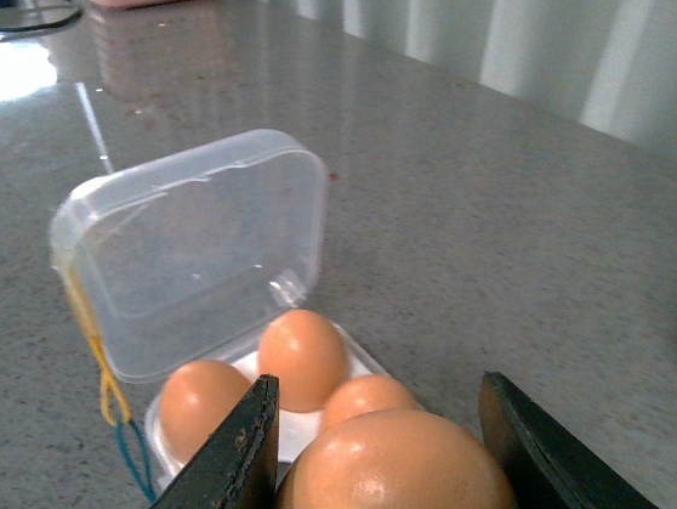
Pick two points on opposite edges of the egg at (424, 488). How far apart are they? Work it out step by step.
Actual size ≈ 3.8 cm
Endpoints: (280, 488), (510, 488)
Size in pixels = 510 - 280 = 230 px
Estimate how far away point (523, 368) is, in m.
0.264
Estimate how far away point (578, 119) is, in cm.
51.9
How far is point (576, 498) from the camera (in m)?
0.065
